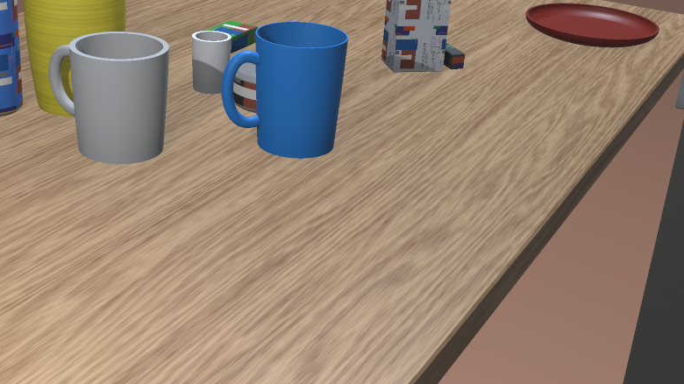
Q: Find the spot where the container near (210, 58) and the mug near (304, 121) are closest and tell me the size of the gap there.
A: 0.103 m
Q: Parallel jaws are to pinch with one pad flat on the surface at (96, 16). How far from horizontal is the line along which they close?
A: 1°
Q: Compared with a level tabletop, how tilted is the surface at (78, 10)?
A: 90°
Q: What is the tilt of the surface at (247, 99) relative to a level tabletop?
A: 90°
